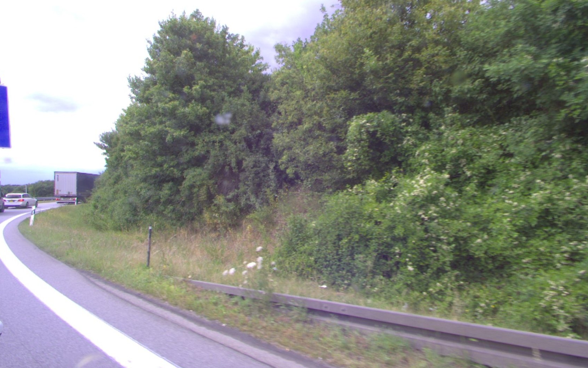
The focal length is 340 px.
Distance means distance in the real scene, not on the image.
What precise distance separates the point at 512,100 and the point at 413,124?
2.03 meters

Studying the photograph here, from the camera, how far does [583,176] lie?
18.0 ft

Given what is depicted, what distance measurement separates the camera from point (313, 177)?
10.9 metres

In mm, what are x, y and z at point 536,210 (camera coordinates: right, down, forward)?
(3852, 406, 5322)

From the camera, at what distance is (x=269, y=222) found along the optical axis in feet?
35.6

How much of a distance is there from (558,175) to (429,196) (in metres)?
1.97

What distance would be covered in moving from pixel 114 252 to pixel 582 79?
8794 mm

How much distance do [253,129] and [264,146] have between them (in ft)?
3.03

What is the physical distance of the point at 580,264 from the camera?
530 centimetres

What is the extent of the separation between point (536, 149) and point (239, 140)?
29.5ft

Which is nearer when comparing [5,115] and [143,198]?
[143,198]

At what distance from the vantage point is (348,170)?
9251mm

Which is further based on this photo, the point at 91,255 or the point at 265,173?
the point at 265,173

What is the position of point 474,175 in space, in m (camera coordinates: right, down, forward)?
(3.59, -0.16, 6.70)

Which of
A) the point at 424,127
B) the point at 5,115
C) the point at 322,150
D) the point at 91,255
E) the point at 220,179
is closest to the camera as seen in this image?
the point at 91,255

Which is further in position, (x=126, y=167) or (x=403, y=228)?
(x=126, y=167)

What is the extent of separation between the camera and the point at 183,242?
37.9ft

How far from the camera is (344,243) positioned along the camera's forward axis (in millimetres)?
6589

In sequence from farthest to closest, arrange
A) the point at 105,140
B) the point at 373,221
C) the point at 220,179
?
the point at 105,140, the point at 220,179, the point at 373,221

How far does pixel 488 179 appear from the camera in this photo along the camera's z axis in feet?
22.3

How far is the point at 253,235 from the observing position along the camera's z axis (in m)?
10.5

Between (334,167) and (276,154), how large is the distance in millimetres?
2800

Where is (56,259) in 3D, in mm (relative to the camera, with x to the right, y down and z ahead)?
(-5352, 1643, 7916)
